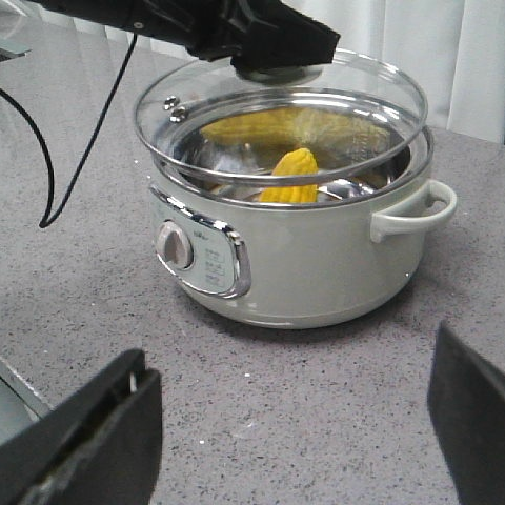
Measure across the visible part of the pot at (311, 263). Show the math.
Real size ~ 22.0 cm
Opposite edges: (153, 210), (431, 168)
Apparent size = sqrt((431 - 153)**2 + (210 - 168)**2) = 281 px
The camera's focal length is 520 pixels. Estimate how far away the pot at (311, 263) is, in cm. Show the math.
Distance = focal length * real size / apparent size = 520 * 22.0 / 281 = 40.7 cm
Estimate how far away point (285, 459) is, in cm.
34.7
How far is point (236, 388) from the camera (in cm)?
39.4
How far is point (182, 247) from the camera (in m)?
0.39
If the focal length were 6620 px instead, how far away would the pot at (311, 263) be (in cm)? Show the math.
Distance = focal length * real size / apparent size = 6620 * 22.0 / 281 = 518.3 cm
